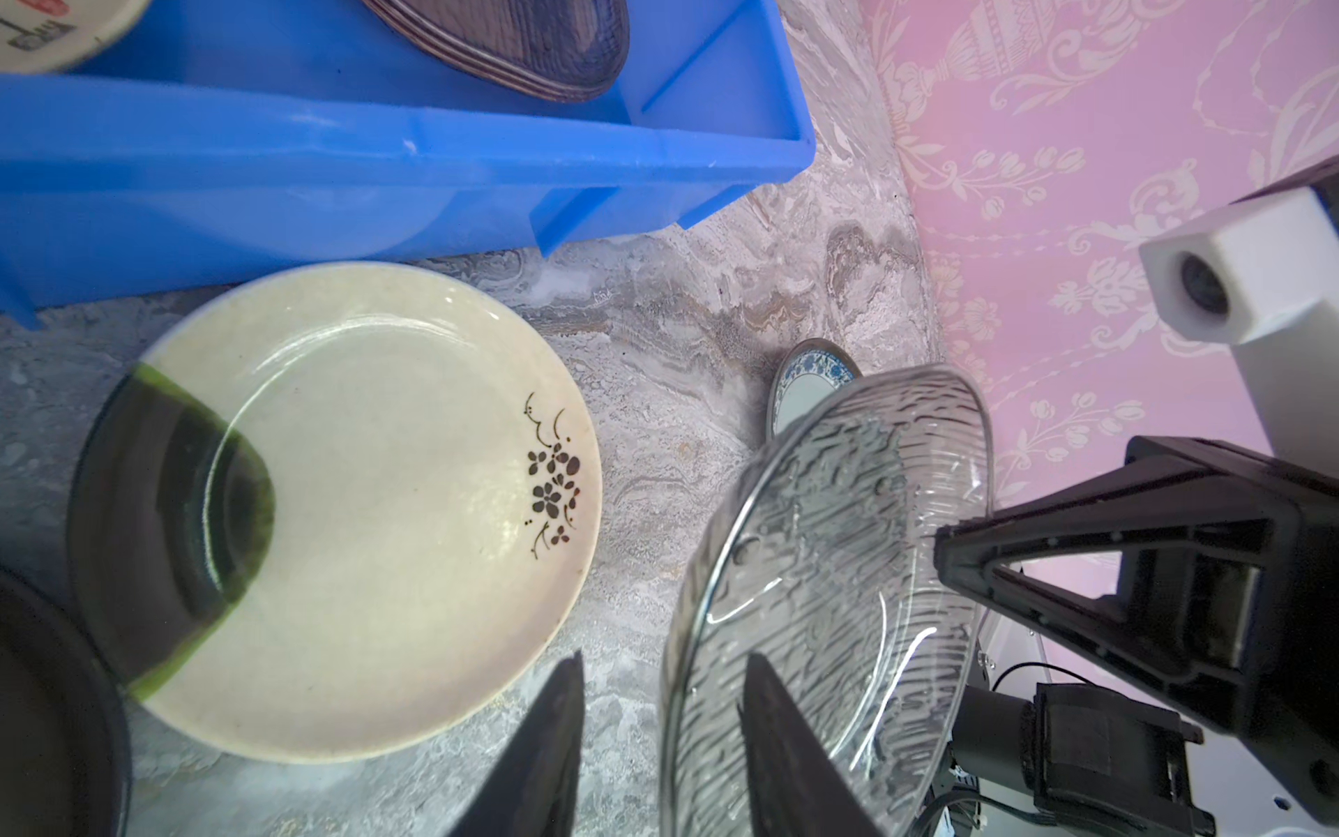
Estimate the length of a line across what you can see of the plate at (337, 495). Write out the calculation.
Actual span ~ 14.3 cm
Opposite edges: (205, 307), (463, 717)
Apparent span = sqrt((463 - 205)**2 + (717 - 307)**2) = 484 px
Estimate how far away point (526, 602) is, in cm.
19.0
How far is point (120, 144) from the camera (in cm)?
7.1
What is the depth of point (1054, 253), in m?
0.528
